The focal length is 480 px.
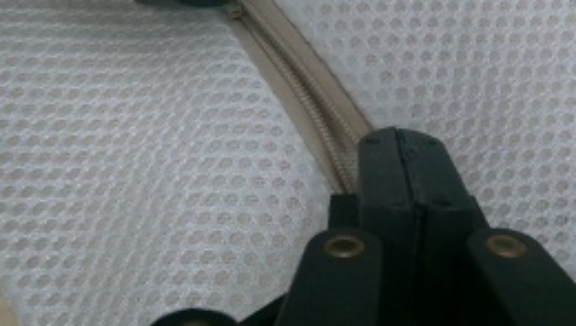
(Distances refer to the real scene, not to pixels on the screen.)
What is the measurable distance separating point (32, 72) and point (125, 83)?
24 mm

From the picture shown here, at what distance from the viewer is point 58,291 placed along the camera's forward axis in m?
0.119

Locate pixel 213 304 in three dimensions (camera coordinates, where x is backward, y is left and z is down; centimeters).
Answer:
(-10.0, 1.4, 2.8)

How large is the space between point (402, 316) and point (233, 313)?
0.115ft

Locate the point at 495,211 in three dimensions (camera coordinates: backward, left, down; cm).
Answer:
(-9.5, -4.2, 1.0)

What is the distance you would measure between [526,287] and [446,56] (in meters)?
0.073

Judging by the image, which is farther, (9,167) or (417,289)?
(9,167)

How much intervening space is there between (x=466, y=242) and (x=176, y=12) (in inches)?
3.79

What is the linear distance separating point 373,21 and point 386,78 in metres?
0.016

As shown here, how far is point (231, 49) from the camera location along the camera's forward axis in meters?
0.124

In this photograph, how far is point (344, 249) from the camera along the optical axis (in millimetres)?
69

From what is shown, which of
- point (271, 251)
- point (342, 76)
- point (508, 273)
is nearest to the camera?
point (508, 273)

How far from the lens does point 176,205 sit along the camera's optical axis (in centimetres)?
11.9

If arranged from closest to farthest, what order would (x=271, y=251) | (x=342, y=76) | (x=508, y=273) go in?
1. (x=508, y=273)
2. (x=271, y=251)
3. (x=342, y=76)

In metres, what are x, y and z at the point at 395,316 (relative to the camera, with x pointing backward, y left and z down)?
(-0.075, -0.017, 0.024)

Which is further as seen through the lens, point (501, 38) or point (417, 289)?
point (501, 38)

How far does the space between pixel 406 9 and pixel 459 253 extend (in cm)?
7.2

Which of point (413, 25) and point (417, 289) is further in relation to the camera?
point (413, 25)

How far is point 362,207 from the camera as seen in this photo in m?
0.075

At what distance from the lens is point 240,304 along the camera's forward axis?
9.6 centimetres

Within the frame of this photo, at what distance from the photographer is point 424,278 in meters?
0.073

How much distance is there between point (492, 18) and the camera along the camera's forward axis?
11.6 cm

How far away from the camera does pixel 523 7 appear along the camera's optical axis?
0.115 m
